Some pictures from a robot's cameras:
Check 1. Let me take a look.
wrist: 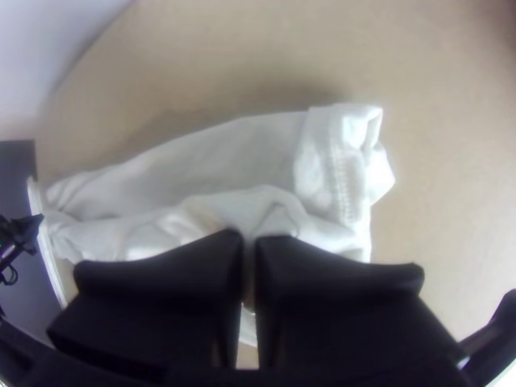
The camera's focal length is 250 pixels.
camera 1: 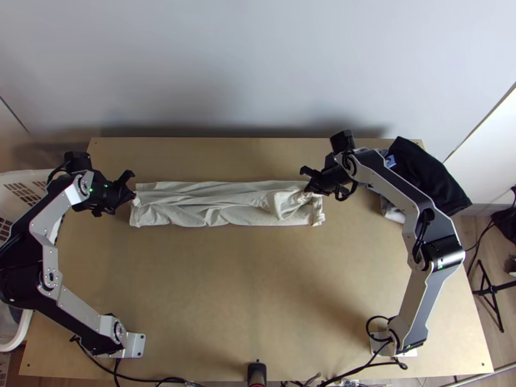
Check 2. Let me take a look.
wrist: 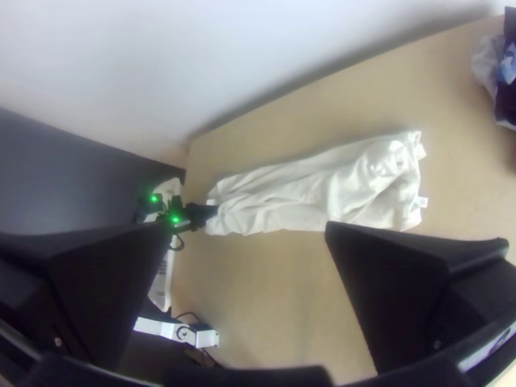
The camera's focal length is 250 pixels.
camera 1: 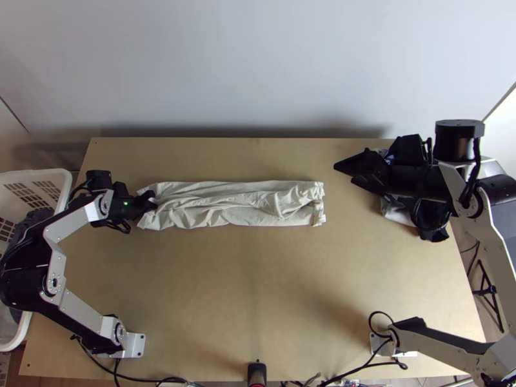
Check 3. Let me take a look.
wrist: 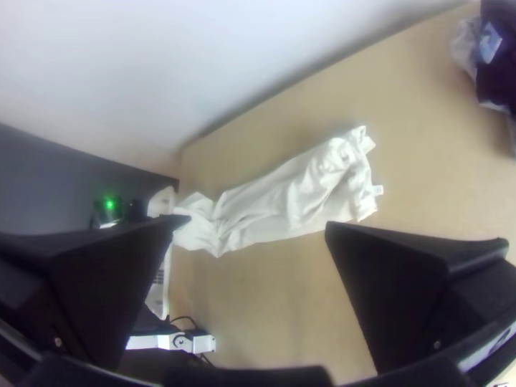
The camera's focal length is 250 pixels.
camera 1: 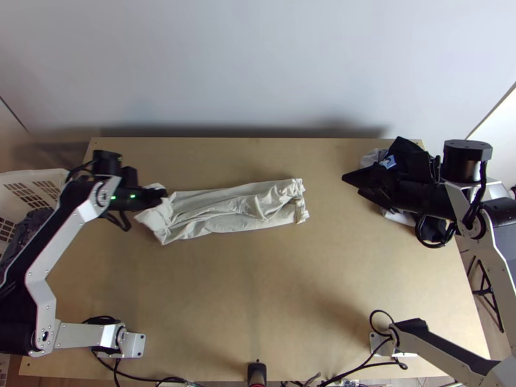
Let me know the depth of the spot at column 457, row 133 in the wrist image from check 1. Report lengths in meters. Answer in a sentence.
The spot at column 457, row 133 in the wrist image from check 1 sits about 0.101m away.
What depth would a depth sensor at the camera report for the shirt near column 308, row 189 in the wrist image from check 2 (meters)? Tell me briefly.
0.463m, roughly.
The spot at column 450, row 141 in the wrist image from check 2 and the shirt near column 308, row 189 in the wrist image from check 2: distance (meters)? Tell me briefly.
Somewhere around 0.278m.
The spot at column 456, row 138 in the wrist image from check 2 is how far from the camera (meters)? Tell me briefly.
About 0.292m.
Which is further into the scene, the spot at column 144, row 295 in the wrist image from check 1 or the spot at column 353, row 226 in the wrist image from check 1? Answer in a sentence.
That's the spot at column 353, row 226 in the wrist image from check 1.
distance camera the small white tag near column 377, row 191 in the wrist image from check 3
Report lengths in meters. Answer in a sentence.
The camera is 0.371m from the small white tag near column 377, row 191 in the wrist image from check 3.
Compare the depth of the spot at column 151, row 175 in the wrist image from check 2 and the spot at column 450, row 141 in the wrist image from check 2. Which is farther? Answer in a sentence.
It's the spot at column 151, row 175 in the wrist image from check 2.
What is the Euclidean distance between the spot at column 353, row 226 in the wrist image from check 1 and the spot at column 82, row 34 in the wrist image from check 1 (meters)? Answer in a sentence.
It's about 0.598m.
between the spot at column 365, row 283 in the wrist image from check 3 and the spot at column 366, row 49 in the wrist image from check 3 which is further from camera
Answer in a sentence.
The spot at column 366, row 49 in the wrist image from check 3 is further away.
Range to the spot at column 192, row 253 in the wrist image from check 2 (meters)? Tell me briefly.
Maybe 0.792m.
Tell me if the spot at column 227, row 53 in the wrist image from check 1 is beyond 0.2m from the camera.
No
